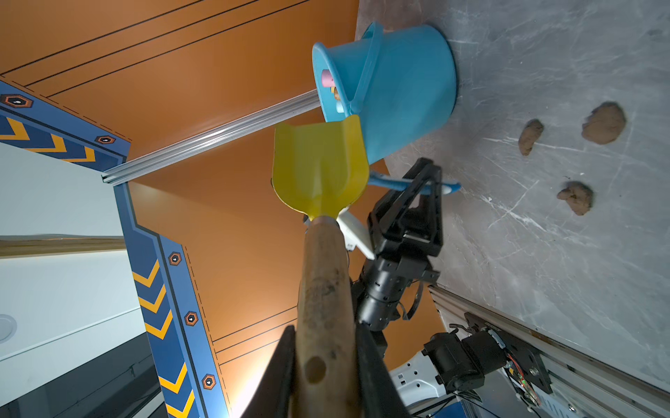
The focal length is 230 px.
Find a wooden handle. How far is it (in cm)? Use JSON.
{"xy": [326, 369], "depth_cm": 6.5}
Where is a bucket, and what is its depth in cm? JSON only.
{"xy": [394, 70], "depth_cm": 31.7}
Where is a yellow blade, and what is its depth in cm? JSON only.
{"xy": [312, 187], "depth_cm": 13.6}
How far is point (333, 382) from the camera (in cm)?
6.3
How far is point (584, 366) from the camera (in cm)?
31.0
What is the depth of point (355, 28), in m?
0.658
